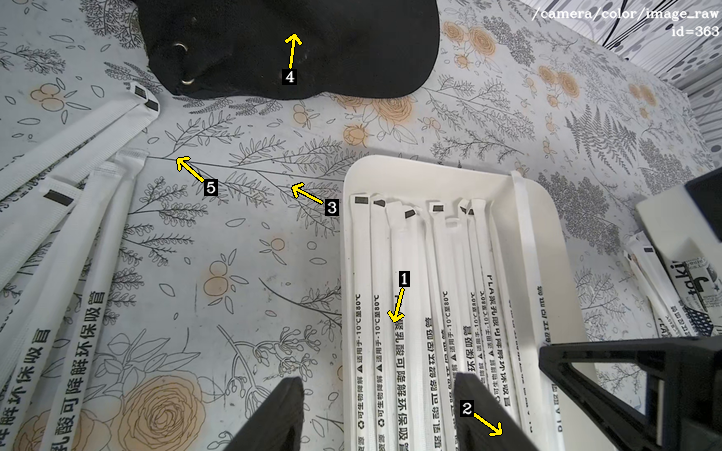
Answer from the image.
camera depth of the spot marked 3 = 201mm
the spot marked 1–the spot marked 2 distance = 124mm
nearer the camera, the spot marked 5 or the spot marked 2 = the spot marked 2
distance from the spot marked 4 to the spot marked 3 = 93mm
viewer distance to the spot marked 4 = 186mm
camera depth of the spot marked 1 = 188mm
